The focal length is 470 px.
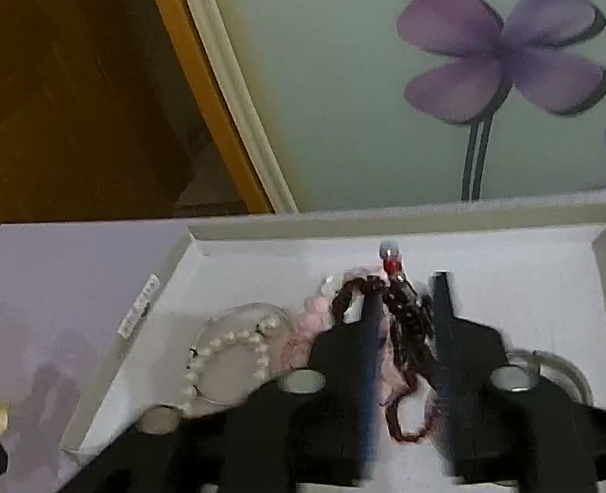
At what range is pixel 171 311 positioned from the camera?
12.48 inches

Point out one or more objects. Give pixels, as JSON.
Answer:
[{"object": "dark-red bracelet", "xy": [412, 332]}]

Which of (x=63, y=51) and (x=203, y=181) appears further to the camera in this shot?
(x=203, y=181)

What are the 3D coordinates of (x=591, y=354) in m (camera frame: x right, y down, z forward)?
(0.133, 0.057, 0.192)

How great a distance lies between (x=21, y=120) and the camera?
49.55 inches

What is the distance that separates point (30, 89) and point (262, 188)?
3.361ft

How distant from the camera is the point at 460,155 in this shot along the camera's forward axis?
65.2 cm

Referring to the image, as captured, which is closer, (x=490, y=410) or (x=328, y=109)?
(x=490, y=410)

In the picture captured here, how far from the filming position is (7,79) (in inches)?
46.91

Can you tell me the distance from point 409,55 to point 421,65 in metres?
0.02

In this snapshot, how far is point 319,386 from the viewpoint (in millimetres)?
81

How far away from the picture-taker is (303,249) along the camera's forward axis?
0.31 meters

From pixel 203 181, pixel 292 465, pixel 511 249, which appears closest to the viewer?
pixel 292 465

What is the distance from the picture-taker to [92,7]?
1499 mm

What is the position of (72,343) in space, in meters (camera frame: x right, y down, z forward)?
(-0.184, 0.081, 0.337)

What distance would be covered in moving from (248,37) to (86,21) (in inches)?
48.94

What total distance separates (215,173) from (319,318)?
190.2 centimetres

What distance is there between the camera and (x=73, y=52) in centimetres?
143.0
